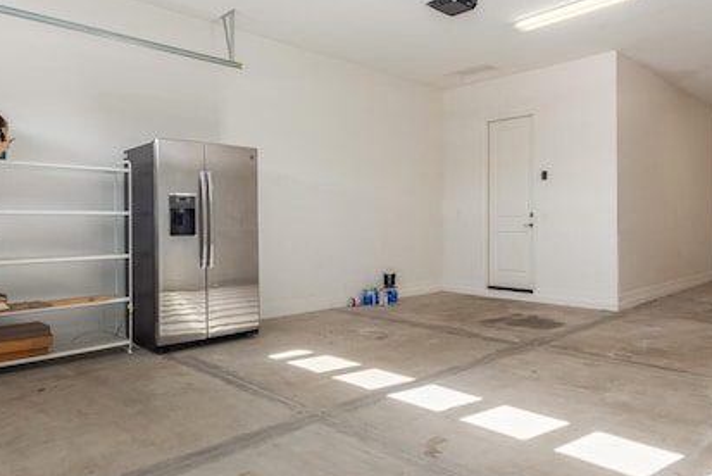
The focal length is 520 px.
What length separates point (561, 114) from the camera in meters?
6.22

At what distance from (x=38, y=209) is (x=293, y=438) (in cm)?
317

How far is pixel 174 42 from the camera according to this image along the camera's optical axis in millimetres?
5229

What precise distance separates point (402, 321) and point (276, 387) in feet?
7.38

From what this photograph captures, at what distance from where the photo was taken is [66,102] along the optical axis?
470 centimetres

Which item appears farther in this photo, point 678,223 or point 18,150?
point 678,223

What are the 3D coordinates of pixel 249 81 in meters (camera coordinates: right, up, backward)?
(-1.11, 1.69, -5.73)

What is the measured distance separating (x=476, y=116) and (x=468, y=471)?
232 inches

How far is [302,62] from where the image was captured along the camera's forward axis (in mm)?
6126

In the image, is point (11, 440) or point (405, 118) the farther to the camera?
point (405, 118)

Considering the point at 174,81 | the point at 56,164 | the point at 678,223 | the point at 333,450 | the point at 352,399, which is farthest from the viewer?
the point at 678,223

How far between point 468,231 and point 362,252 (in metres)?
1.69

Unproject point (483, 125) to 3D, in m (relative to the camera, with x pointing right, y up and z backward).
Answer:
(1.86, 1.63, -7.19)

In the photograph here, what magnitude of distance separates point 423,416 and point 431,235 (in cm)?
488

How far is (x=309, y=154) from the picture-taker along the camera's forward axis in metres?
6.21

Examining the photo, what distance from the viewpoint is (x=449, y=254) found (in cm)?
766

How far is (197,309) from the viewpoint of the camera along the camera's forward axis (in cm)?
469

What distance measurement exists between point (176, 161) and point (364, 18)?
7.35 ft

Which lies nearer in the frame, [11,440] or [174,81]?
[11,440]

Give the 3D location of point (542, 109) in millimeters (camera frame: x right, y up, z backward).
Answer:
(2455, 1686, -6441)

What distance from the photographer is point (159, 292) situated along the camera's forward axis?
4515mm

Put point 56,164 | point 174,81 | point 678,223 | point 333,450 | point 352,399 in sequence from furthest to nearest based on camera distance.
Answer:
1. point 678,223
2. point 174,81
3. point 56,164
4. point 352,399
5. point 333,450

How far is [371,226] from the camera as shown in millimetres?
6841
